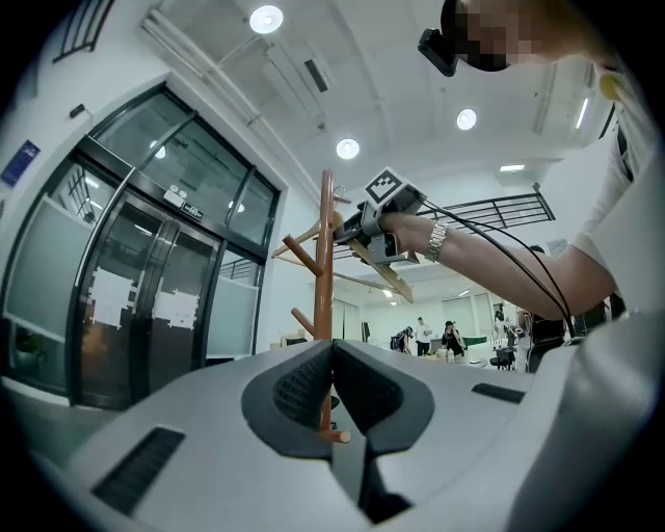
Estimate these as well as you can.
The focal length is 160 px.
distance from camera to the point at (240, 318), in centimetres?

247.2 cm

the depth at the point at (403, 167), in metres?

3.953 m

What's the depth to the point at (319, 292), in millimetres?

275 mm

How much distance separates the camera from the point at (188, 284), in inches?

68.5 in

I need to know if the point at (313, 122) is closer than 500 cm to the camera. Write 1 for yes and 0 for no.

1

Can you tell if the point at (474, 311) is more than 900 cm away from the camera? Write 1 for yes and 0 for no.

0

